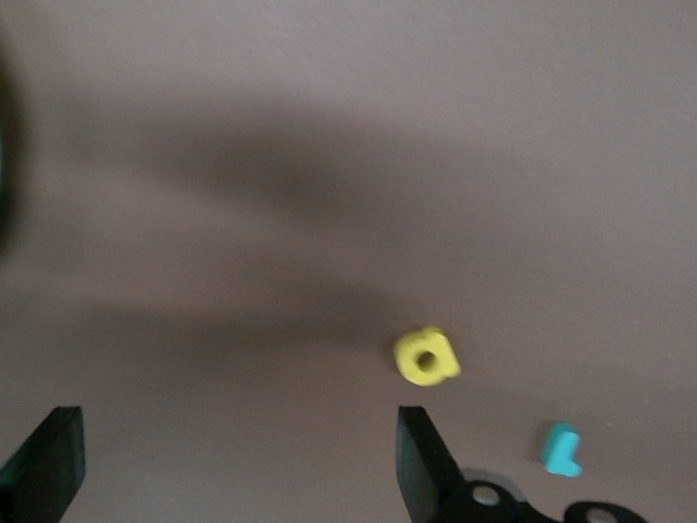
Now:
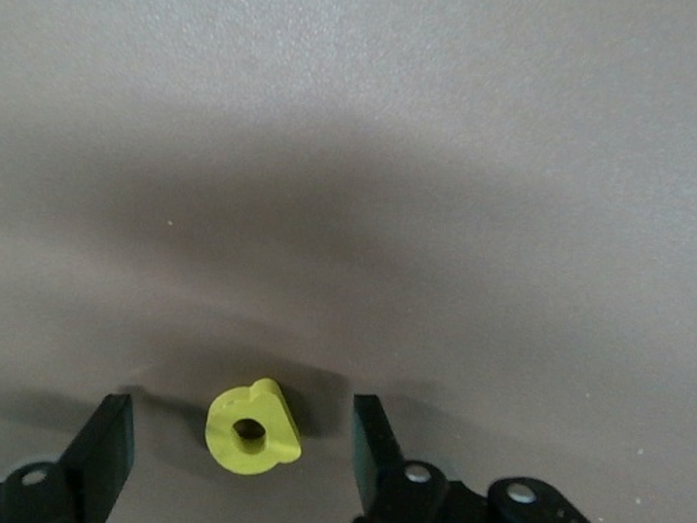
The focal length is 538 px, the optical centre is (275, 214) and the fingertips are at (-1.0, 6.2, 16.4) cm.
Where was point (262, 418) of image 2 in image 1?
[435, 351]
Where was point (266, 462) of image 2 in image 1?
[437, 378]
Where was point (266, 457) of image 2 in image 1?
[437, 375]
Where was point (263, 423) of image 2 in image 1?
[436, 354]
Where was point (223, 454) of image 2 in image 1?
[410, 373]
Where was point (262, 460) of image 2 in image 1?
[434, 376]
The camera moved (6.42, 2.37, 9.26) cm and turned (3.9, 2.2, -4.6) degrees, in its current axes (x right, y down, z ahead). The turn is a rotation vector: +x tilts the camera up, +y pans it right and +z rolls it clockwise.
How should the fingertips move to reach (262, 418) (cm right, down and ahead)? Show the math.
Same point in image 1: (435, 351)
Lens distortion: small
Without the rotation = (435, 351) rotated by (-3.9, -2.2, 4.6) degrees = (403, 401)
Parallax in x = 403 - 262 = 141 px
Pixels from centre = 403 - 275 = 128 px
Depth = (focal length × move right - pixels from centre × move ahead) / parallax = (538 × 6.42 - 128 × 9.26) / 141 = (3453.96 - 1185.28) / 141 = 2268.68 / 141 = 16.1 cm
Right of the camera = (x - centre x) × depth / focal length = (262 - 275) × 16.1 / 538 = -0.4 cm
Down from the camera = (y - centre y) × depth / focal length = (418 - 214) × 16.1 / 538 = 6.1 cm
From the fingertips = (right, down, depth) - fingertips = (-0.4, 6.1, 16.1) - (-1.0, 6.2, 16.4) = (0.6, -0.1, -0.3) cm
Would closing now pinch that exact spot? yes
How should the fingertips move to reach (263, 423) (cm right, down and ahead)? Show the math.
Same point in image 1: (436, 354)
Lens distortion: small
Without the rotation = (436, 354) rotated by (-3.9, -2.2, 4.6) degrees = (404, 404)
Parallax in x = 404 - 263 = 141 px
Pixels from centre = 404 - 275 = 129 px
Depth = (focal length × move right - pixels from centre × move ahead) / parallax = (538 × 6.42 - 129 × 9.26) / 141 = (3453.96 - 1194.54) / 141 = 2259.42 / 141 = 16.0 cm
Right of the camera = (x - centre x) × depth / focal length = (263 - 275) × 16.0 / 538 = -0.4 cm
Down from the camera = (y - centre y) × depth / focal length = (423 - 214) × 16.0 / 538 = 6.2 cm
From the fingertips = (right, down, depth) - fingertips = (-0.4, 6.2, 16.0) - (-1.0, 6.2, 16.4) = (0.6, 0.0, -0.4) cm
Would closing now pinch that exact spot? yes
